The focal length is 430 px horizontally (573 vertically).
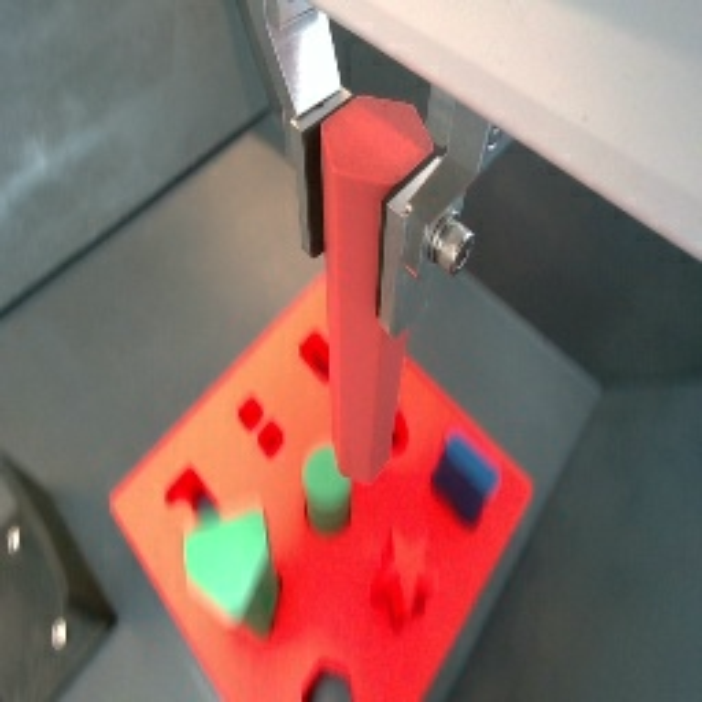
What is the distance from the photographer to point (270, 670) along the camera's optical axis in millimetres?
276

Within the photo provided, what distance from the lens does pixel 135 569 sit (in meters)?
0.347

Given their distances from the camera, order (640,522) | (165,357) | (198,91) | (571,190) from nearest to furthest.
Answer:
(640,522) < (571,190) < (165,357) < (198,91)

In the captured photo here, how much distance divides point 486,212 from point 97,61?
1.489 ft

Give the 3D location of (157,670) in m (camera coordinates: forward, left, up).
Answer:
(0.318, 0.139, -0.180)

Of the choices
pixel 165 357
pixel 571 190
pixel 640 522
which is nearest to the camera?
pixel 640 522

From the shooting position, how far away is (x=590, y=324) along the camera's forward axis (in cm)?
40.8

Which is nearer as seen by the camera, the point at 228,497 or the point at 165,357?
the point at 228,497

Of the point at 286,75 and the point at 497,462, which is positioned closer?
the point at 286,75

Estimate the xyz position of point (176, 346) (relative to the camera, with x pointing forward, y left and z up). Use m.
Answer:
(0.437, 0.170, 0.003)

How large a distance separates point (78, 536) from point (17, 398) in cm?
13.3

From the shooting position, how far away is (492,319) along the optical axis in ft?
1.494

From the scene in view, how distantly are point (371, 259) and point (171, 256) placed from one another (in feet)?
1.352

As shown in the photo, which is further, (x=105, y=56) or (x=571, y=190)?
(x=105, y=56)

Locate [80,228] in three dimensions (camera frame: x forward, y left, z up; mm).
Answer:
(481, 298, 104)

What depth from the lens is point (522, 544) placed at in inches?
14.03

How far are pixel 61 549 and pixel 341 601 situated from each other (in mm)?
207

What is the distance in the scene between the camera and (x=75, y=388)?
0.416m

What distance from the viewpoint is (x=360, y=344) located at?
163 millimetres

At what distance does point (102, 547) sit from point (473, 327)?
0.378 meters

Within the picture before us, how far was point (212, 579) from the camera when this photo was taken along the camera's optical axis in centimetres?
20.2

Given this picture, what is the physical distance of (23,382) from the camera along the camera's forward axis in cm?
41.8

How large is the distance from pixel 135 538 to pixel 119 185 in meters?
0.335
